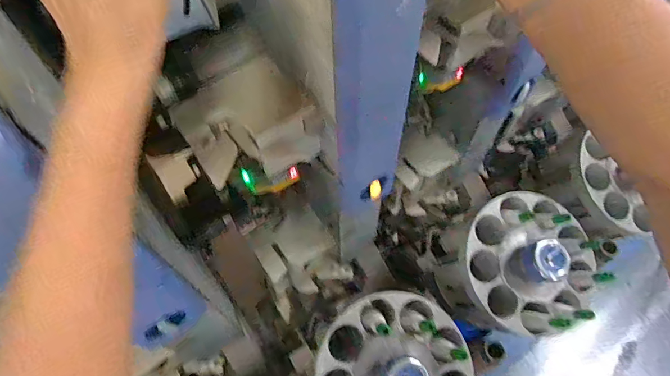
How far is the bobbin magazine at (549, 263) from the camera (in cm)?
69.0
